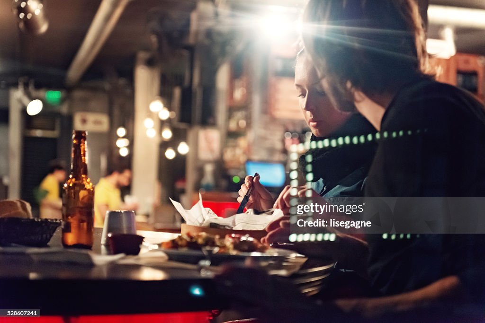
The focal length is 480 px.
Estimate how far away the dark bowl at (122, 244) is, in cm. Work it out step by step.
Edges: (106, 241), (142, 243)
True size ≈ 8.0 cm
Size in pixels = √((142 - 106)² + (243 - 241)²) = 36 px
Distance from the camera = focal length · true size / size in pixels = 480 · 8.0 / 36 = 106.7 cm
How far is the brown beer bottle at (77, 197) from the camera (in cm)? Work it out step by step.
Edges: (78, 130), (77, 248)
True size ≈ 31.0 cm
Size in pixels = √((78 - 77)² + (248 - 130)²) = 118 px
Distance from the camera = focal length · true size / size in pixels = 480 · 31.0 / 118 = 126.1 cm
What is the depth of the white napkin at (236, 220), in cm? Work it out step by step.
Edges: (172, 203), (283, 213)
True size ≈ 30.5 cm
Size in pixels = √((283 - 172)² + (213 - 203)²) = 111 px
Distance from the camera = focal length · true size / size in pixels = 480 · 30.5 / 111 = 131.9 cm
